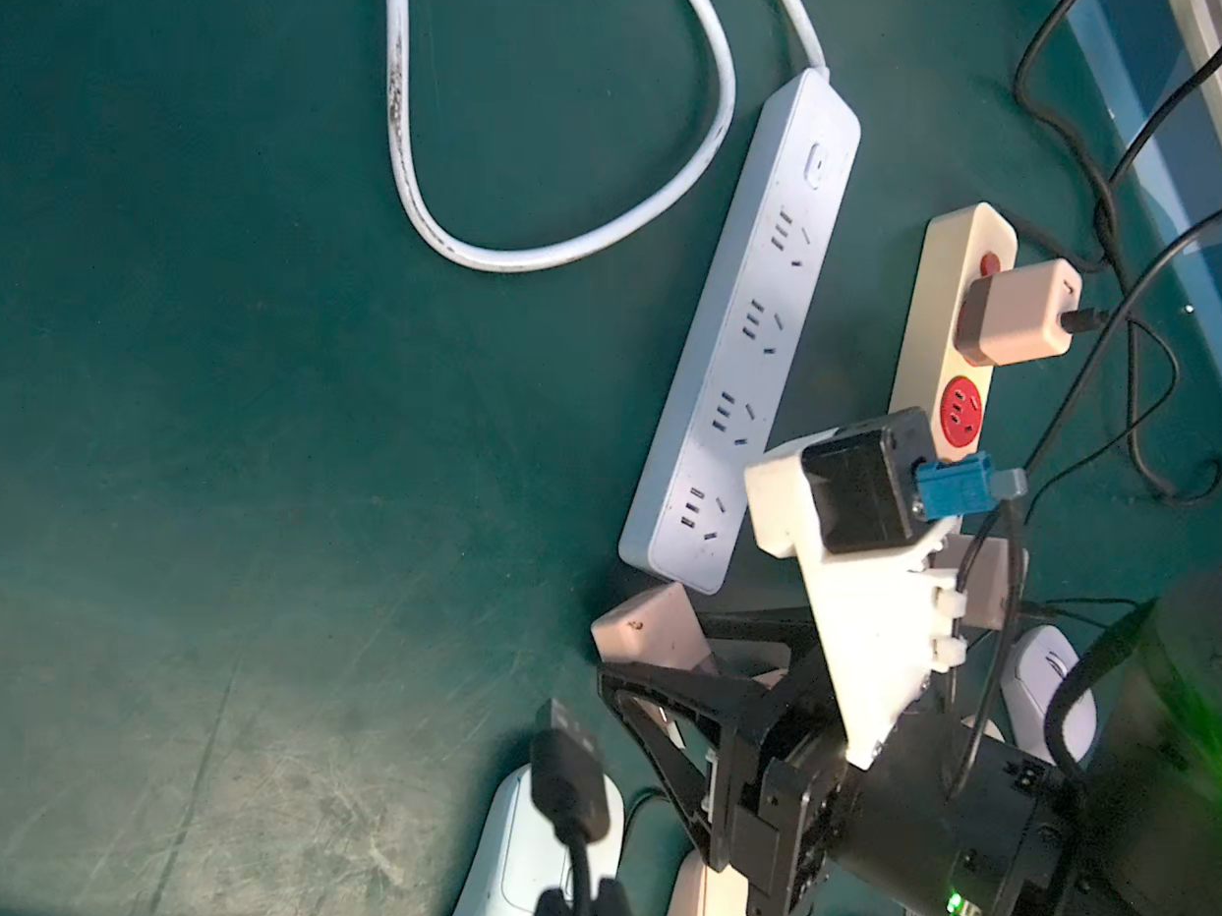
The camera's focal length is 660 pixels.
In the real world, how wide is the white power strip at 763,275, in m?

approximately 0.048 m

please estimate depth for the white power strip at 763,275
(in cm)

approximately 28.5 cm

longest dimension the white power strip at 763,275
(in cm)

approximately 21.8 cm

